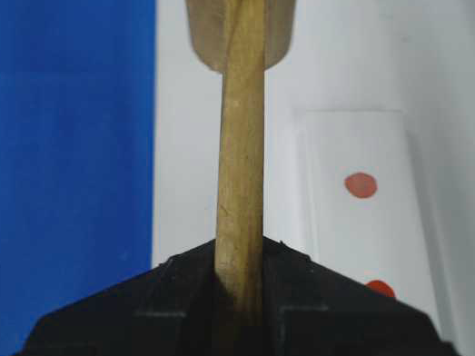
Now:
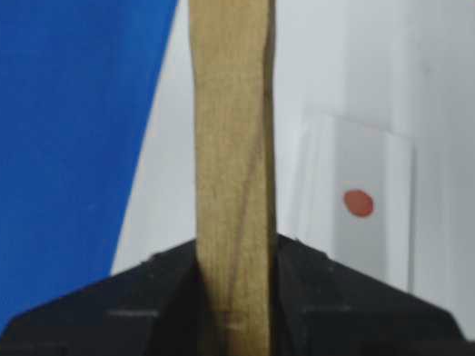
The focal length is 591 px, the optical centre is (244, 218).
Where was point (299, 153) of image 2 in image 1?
[298, 154]
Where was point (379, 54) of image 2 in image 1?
[359, 41]
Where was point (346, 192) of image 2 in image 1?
[347, 178]
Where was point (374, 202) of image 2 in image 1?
[377, 181]
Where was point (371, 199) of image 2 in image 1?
[373, 179]
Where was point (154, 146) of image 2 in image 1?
[164, 183]
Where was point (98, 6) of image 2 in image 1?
[94, 74]
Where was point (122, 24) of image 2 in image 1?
[117, 83]
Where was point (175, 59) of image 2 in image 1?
[168, 101]
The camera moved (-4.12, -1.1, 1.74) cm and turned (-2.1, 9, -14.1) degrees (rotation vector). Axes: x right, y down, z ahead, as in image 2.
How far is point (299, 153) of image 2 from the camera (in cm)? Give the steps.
In image 1: (298, 154)
Lens distortion: small
Without the rotation = (298, 154) rotated by (2.1, -9, 14.1) degrees = (223, 136)
Shift in x = 223 - 299 = -76 px
Pixels from centre = 223 - 244 = -21 px
Depth = (focal length · move right - pixels from centre · move ahead) / shift = (591 · (-4.12) - (-21) · 1.74) / (-76) = (-2434.92 - (-36.54)) / (-76) = -2398.38 / (-76) = 31.6 cm
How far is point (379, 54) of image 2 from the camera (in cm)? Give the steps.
In image 1: (359, 41)
Lens distortion: small
Without the rotation = (359, 41) rotated by (2.1, -9, 14.1) degrees = (308, 44)
Shift in x = 308 - 379 = -71 px
Pixels from centre = 308 - 244 = 64 px
Depth = (focal length · move right - pixels from centre · move ahead) / shift = (591 · (-4.12) - 64 · 1.74) / (-71) = (-2434.92 - 111.36) / (-71) = -2546.28 / (-71) = 35.9 cm
